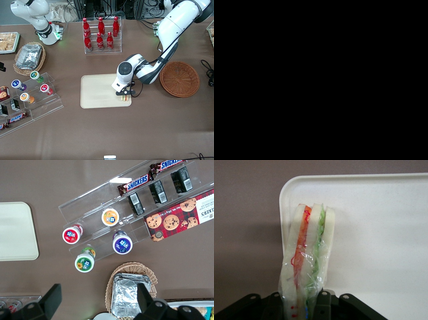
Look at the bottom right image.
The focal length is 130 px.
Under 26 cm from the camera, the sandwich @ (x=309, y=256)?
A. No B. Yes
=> B.
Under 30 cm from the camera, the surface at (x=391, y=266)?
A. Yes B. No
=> A.
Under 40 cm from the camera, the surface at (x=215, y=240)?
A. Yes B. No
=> A.
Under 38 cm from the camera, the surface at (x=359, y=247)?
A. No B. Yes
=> B.
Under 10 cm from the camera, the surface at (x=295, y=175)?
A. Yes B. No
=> B.
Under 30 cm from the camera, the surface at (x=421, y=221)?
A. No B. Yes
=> B.
